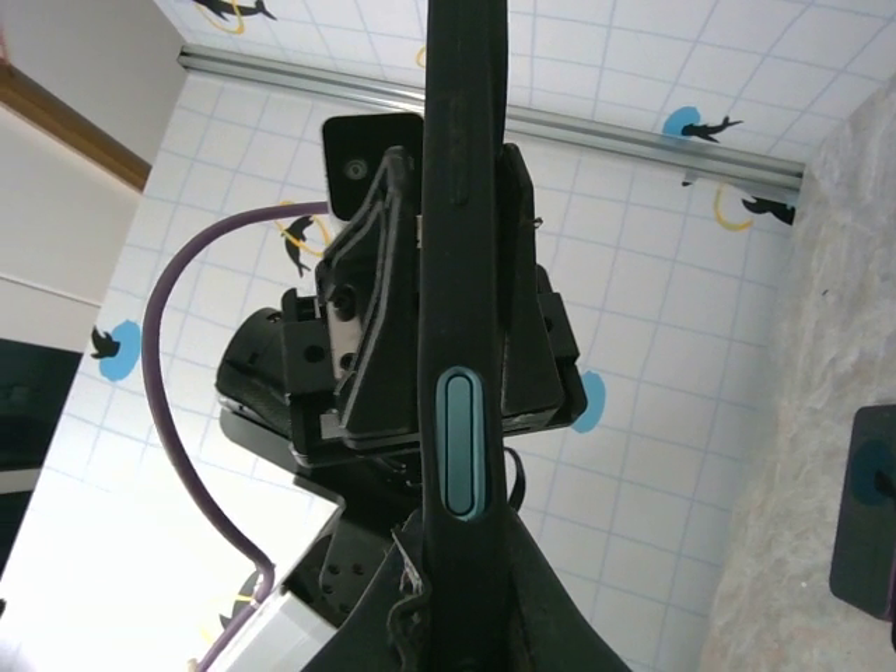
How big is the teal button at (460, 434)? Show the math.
Physical size ≈ 1.9 cm
Endpoints: (458, 367), (463, 519)
Size in pixels = √((463 − 458)² + (519 − 367)²) = 152 px
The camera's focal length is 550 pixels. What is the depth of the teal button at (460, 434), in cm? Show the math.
Depth = focal length × physical size / size in pixels = 550 × 1.9 / 152 = 6.9 cm
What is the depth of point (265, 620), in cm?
29.4
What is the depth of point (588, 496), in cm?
72.4
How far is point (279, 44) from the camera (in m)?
0.806
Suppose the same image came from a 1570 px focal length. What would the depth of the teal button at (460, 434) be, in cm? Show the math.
Depth = focal length × physical size / size in pixels = 1570 × 1.9 / 152 = 19.6 cm
